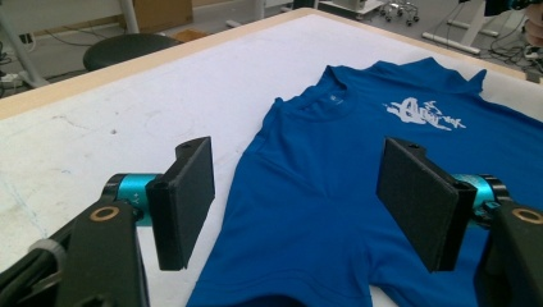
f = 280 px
Checking the point at column 516, row 119 against the point at column 86, row 164, the one with less depth is the point at column 86, row 164.
The camera's distance to the shirt located at column 359, row 159 comes out to 27.5 centimetres.
Of the point at column 119, row 68 and the point at column 409, row 219, the lower depth value goes to the point at column 409, row 219.
The range from the camera to the point at column 45, row 62 is 165.4 centimetres.
Measured in 3D, the distance from the shirt located at column 359, row 159 to the point at column 341, row 114 is 7.4 centimetres.
The point at column 85, row 131 appears at a camera distance of 27.8 centimetres.
The point at column 341, row 114 has a depth from the camera of 32.8 centimetres.
